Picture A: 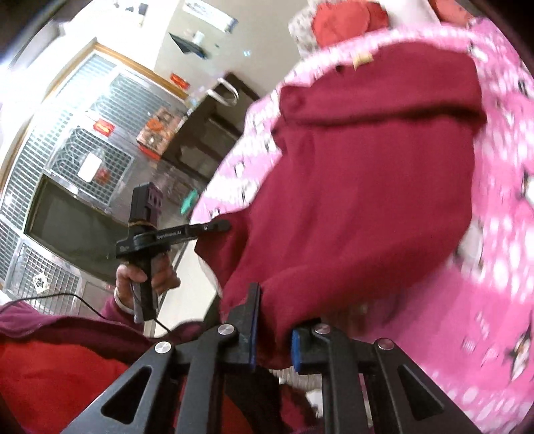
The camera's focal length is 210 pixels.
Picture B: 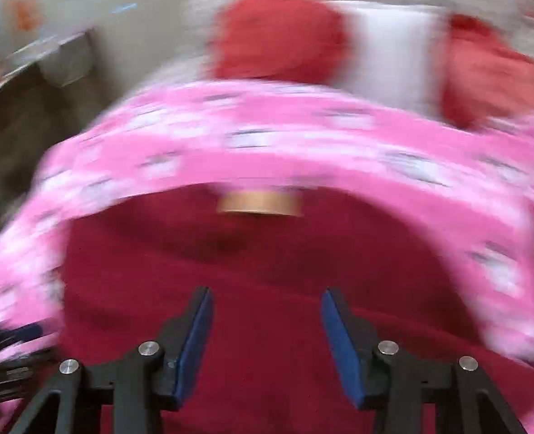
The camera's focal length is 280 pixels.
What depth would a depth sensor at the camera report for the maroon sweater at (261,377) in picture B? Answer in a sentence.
The distance from the camera to the maroon sweater at (261,377) in picture B is 6.4 inches.
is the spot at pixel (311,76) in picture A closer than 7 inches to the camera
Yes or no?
No.
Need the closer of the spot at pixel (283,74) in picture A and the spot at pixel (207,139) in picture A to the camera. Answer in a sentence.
Comparing how far the spot at pixel (283,74) in picture A and the spot at pixel (207,139) in picture A are from the camera, the nearer is the spot at pixel (283,74) in picture A.
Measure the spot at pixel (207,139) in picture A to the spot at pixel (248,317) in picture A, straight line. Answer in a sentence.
As the crow flies, the spot at pixel (207,139) in picture A to the spot at pixel (248,317) in picture A is 102.3 inches.
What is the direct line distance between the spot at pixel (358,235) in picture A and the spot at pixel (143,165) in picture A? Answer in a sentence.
The actual distance between the spot at pixel (358,235) in picture A and the spot at pixel (143,165) in picture A is close to 96.0 inches.
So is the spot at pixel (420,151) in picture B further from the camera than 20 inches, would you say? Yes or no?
No.
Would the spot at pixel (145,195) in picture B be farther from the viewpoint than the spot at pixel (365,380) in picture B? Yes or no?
Yes.
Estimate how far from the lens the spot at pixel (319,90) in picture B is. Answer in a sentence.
The spot at pixel (319,90) in picture B appears at a camera distance of 15.1 inches.
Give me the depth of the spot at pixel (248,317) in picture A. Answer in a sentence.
The range from the camera to the spot at pixel (248,317) in picture A is 3.6 inches.
